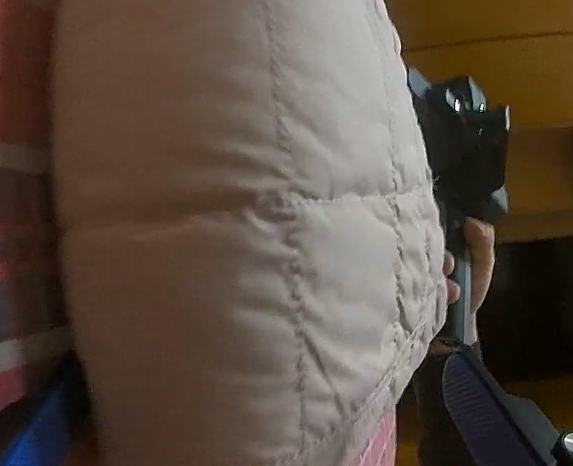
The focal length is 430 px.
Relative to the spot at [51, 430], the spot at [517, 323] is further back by 2.01 meters.
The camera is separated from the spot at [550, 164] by 1.59 meters.
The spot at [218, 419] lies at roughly 0.09 meters from the camera.
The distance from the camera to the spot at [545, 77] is 1.36 meters.
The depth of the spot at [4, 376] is 0.09 meters.
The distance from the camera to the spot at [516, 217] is 1.86 meters.
